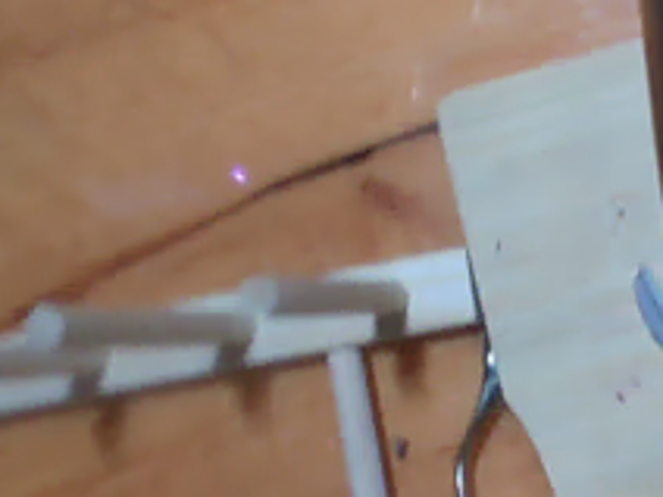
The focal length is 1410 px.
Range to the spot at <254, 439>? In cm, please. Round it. Roughly 39 centimetres.
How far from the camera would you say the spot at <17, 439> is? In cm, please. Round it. Somewhere near 42 centimetres.
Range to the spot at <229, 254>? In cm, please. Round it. Approximately 40 centimetres.
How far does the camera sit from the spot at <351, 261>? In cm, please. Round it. Roughly 39 centimetres.
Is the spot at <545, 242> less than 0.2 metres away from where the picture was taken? no
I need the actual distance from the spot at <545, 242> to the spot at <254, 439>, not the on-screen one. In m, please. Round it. My estimate is 0.10 metres.
